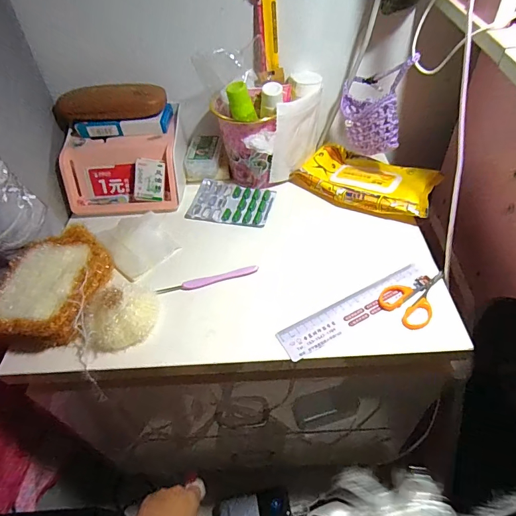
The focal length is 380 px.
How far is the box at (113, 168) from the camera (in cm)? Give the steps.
Edge pixels: (58, 160), (183, 160)
Actual span ~ 18.8 cm
Apparent span = 183 - 58 = 125 px
Distance = focal length * actual span / apparent span = 380 * 18.8 / 125 = 57.2 cm
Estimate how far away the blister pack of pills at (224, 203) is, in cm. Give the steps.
Edge pixels: (193, 198), (270, 210)
Actual span ~ 11.7 cm
Apparent span = sqrt((270 - 193)**2 + (210 - 198)**2) = 78 px
Distance = focal length * actual span / apparent span = 380 * 11.7 / 78 = 57.0 cm
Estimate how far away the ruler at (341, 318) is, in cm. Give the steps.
Edge pixels: (284, 350), (426, 276)
Actual span ~ 18.1 cm
Apparent span = sqrt((426 - 284)**2 + (350 - 276)**2) = 160 px
Distance = focal length * actual span / apparent span = 380 * 18.1 / 160 = 43.0 cm
